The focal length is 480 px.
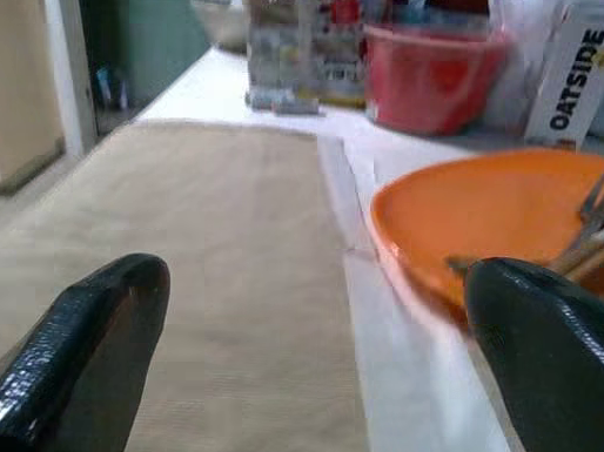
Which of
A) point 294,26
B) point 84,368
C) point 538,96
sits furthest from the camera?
point 294,26

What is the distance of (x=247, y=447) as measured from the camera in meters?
0.15

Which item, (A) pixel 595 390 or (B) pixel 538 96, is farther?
(B) pixel 538 96

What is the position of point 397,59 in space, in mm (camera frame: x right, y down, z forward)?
(83, -146, 419)

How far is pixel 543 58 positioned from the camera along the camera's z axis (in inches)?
15.69

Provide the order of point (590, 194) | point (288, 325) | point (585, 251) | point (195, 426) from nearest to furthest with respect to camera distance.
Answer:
point (195, 426) < point (288, 325) < point (585, 251) < point (590, 194)

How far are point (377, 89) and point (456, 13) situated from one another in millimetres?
129

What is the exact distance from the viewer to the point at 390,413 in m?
0.17

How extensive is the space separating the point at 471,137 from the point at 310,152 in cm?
16.4

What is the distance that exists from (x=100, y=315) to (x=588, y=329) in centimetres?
7.0

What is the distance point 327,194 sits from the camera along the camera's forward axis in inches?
12.49

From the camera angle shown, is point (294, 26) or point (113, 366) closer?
point (113, 366)

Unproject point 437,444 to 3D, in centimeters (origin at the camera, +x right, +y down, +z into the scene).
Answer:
(4.4, 7.2, 15.6)

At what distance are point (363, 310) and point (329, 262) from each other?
40 millimetres

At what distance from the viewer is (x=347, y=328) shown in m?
0.20

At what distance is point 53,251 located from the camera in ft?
0.76

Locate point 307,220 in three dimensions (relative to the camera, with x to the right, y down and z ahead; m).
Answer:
(0.003, -0.003, 0.282)

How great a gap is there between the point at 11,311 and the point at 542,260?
0.825ft

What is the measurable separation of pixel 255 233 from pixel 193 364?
0.334ft

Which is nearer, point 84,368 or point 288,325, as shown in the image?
point 84,368

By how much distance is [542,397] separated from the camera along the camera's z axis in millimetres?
76

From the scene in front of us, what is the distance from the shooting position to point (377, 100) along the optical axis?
1.500 feet

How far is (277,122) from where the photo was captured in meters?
0.45
